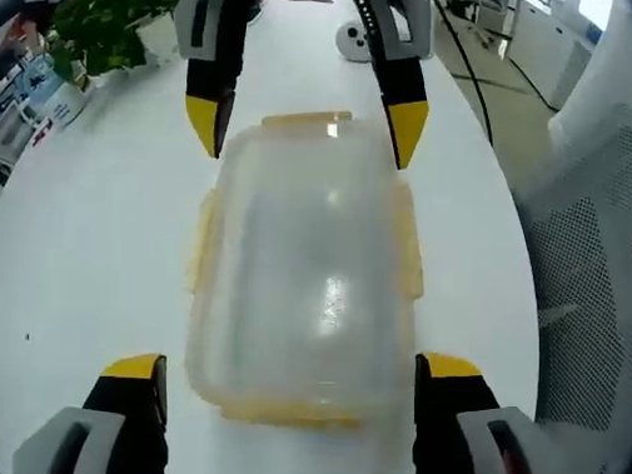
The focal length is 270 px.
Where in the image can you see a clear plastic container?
(307, 282)

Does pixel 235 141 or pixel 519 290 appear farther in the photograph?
pixel 235 141

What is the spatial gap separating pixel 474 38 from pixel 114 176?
10.866 ft

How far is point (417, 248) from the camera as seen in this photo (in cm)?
20.1

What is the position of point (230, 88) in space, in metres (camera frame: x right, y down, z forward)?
(-0.046, -0.081, 0.123)

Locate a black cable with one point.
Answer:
(467, 59)

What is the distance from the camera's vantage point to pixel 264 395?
6.44 inches

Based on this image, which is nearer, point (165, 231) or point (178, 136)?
point (165, 231)

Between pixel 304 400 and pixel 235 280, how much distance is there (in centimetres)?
10.7

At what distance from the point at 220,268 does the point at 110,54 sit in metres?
0.509

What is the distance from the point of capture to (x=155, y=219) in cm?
23.5

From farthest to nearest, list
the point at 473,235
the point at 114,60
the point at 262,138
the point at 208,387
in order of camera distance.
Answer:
the point at 114,60
the point at 262,138
the point at 473,235
the point at 208,387

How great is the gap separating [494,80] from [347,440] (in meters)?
2.460

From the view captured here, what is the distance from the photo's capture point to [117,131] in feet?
1.056

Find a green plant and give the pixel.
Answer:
(100,19)

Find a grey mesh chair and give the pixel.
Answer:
(620, 244)

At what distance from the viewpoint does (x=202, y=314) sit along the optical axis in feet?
0.631

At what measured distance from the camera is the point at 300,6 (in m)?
0.464

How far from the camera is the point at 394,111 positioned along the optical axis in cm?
11.9

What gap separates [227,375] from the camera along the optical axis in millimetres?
171

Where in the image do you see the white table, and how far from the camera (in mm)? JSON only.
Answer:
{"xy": [81, 257], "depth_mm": 227}

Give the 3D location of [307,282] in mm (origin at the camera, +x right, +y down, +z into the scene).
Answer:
(-7, 34, 198)
